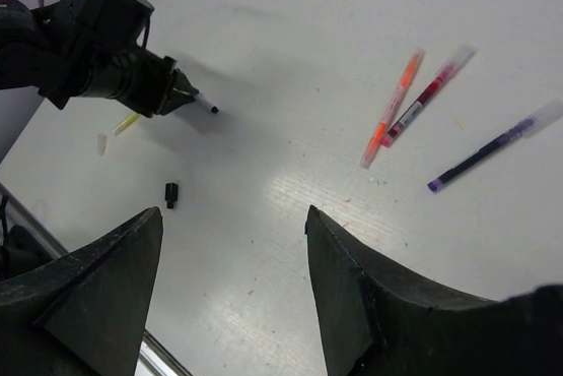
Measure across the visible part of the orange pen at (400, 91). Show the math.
Real size ≈ 15.5 cm
Endpoints: (362, 167), (421, 50)
Size in the image = sqrt((421 - 362)^2 + (167 - 50)^2) = 131 px
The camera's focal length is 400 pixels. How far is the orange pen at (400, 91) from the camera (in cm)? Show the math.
Depth = focal length * real size / size in the image = 400 * 15.5 / 131 = 47.3 cm
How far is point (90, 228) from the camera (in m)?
0.58
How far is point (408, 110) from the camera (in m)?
0.43
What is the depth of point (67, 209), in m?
0.61
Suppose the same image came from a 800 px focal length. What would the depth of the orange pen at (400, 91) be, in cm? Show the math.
Depth = focal length * real size / size in the image = 800 * 15.5 / 131 = 94.7 cm
